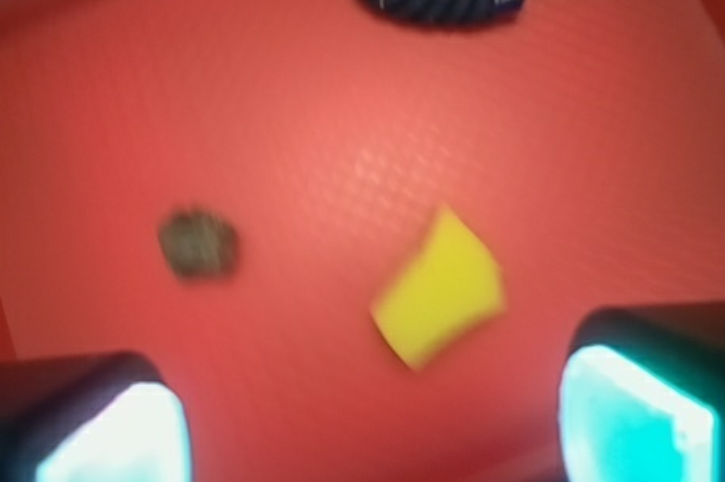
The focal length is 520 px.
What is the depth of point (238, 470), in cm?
22.3
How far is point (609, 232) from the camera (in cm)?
23.7
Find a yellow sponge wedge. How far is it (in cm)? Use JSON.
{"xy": [448, 289], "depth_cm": 21.6}
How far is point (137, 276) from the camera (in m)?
0.236
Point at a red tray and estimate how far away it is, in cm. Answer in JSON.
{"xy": [628, 137], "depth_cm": 24.4}
